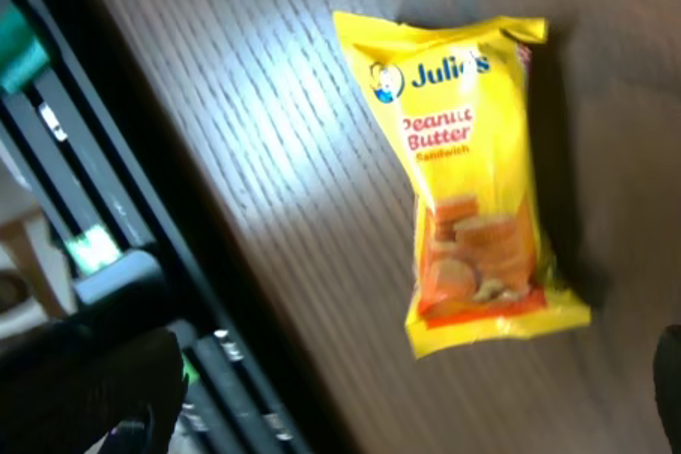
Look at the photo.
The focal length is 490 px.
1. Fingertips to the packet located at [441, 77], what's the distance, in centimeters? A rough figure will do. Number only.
8
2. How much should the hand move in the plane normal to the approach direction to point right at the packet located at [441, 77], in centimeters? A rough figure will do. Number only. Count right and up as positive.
[1, 4]
